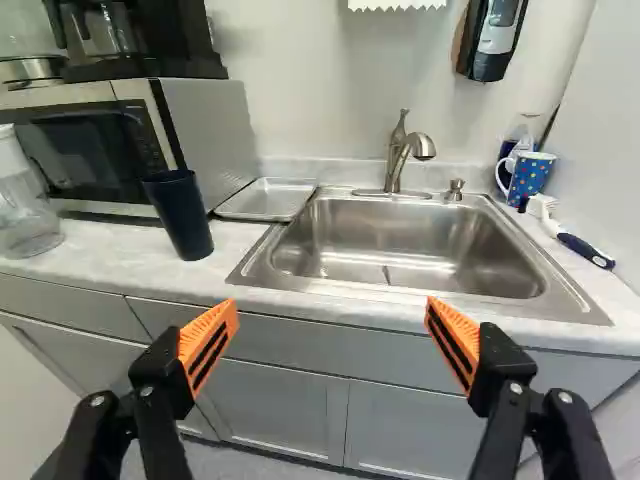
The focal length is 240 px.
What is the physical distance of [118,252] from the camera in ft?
1.709

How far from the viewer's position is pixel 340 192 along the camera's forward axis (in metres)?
0.819

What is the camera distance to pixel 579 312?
0.359m

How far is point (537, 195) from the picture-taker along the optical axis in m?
0.638

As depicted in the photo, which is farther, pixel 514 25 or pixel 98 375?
pixel 98 375

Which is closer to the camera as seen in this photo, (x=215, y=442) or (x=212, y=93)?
(x=212, y=93)

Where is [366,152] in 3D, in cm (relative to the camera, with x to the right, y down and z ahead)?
(12.9, -34.3, 83.5)

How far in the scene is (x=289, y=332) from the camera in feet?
1.416

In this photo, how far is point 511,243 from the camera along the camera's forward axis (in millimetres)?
544

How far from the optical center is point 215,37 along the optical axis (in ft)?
2.359

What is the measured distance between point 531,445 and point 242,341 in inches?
26.76

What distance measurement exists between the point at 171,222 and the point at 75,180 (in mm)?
390

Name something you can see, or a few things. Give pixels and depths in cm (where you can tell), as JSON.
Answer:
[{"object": "clear pitcher", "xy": [24, 204]}, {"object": "steel sink", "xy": [400, 245], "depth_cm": 80.6}, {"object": "dark blue cup", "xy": [179, 215], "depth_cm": 43.6}, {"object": "shallow metal tray", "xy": [268, 198], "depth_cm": 77.3}, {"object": "patterned mug", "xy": [530, 179], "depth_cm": 63.2}, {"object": "brush", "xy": [581, 245], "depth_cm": 48.0}]

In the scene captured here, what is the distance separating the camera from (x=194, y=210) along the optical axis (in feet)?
1.479

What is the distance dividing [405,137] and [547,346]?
528 mm

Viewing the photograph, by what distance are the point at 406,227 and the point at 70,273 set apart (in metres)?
0.842

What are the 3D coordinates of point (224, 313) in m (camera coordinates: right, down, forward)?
(-0.072, 0.043, 0.162)

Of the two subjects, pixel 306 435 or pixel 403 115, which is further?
pixel 306 435
